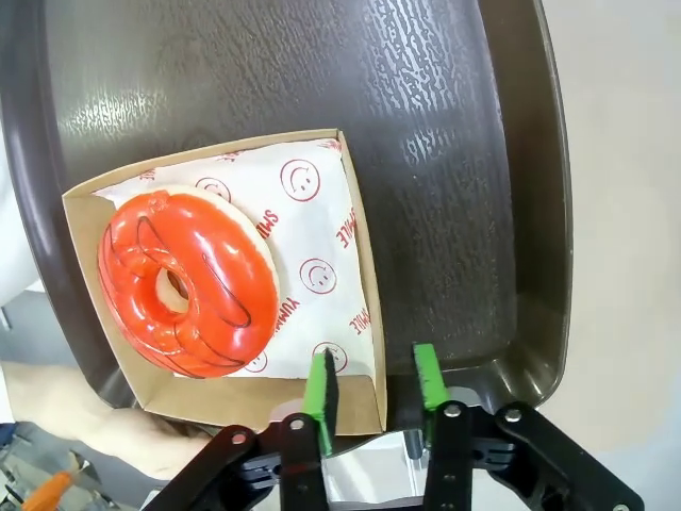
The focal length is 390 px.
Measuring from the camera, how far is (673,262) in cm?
34.2

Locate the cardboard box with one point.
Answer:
(212,400)

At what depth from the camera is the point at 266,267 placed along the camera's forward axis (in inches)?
5.91

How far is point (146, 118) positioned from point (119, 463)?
3.288m

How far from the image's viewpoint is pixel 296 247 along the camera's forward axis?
6.29 inches

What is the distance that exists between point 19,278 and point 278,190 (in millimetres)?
479

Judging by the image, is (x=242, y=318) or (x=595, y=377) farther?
(x=595, y=377)

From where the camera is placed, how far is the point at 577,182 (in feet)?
1.110

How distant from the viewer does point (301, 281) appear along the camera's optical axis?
0.165 metres

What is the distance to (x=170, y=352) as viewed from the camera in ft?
0.535

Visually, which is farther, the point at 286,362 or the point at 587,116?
the point at 587,116

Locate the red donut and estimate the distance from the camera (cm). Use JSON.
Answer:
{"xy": [190, 284], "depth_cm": 14.9}

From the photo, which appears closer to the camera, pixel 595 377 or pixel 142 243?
pixel 142 243

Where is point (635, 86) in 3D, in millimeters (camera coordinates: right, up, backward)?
(311, 181, -286)

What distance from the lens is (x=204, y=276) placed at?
0.478 feet

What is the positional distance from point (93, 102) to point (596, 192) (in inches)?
17.40

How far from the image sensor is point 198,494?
8.1 centimetres

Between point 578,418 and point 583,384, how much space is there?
6.6 centimetres

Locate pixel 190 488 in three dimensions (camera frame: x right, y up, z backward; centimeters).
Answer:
(-3.8, -5.9, -8.3)
